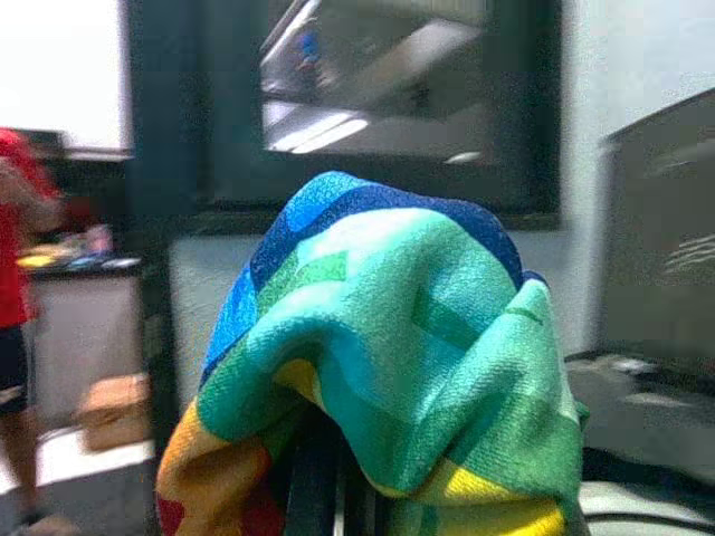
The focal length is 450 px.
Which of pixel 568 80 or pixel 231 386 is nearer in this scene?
pixel 231 386

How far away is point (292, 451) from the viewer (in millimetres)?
78

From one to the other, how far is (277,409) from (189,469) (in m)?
0.019

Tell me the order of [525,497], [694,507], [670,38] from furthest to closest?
[670,38], [694,507], [525,497]

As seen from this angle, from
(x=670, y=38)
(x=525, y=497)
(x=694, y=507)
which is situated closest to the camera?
(x=525, y=497)

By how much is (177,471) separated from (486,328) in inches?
2.12

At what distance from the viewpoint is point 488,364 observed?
0.204 feet

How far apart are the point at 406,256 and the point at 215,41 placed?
1.782 ft

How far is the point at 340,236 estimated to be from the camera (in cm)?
6.9

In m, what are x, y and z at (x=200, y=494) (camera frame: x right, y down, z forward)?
(-0.026, 0.038, 0.074)

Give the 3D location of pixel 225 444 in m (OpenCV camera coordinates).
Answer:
(-0.021, 0.028, 0.070)

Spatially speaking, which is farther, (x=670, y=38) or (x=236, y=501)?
(x=670, y=38)

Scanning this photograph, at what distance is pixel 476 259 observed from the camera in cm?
6.7

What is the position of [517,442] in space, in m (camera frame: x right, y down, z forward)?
(0.021, 0.024, 0.060)

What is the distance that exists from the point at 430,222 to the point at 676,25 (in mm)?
837

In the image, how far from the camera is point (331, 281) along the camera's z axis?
0.064m

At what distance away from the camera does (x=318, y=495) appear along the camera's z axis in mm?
71

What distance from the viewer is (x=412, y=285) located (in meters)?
0.064

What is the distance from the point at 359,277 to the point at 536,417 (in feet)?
0.100

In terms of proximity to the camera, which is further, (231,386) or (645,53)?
(645,53)

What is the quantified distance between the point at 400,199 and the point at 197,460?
5.3 centimetres

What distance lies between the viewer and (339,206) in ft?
0.239

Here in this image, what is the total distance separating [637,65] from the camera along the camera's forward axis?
0.723 m
